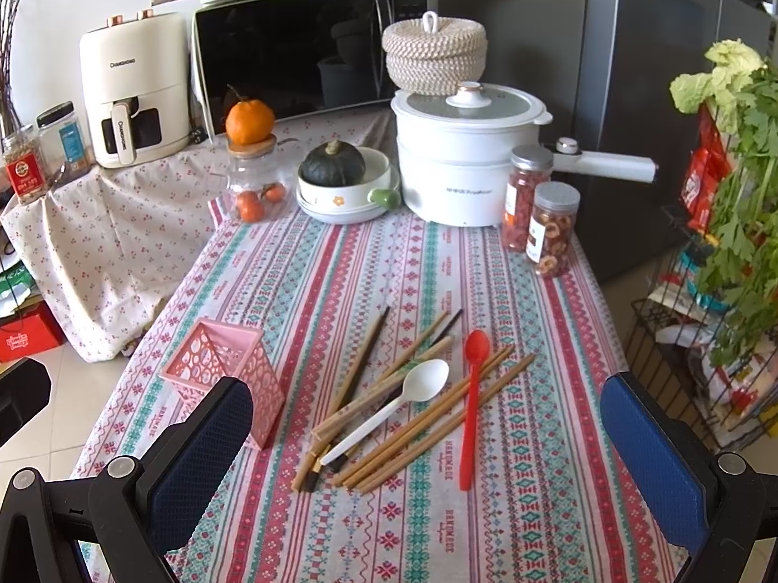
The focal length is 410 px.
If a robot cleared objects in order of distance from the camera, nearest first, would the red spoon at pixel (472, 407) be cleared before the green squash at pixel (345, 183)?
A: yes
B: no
A
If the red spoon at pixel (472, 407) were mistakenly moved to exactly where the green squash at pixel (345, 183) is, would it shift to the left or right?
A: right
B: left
B
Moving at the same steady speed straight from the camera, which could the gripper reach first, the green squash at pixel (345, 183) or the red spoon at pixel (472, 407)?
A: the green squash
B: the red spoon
B
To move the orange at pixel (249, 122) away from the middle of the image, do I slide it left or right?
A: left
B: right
A
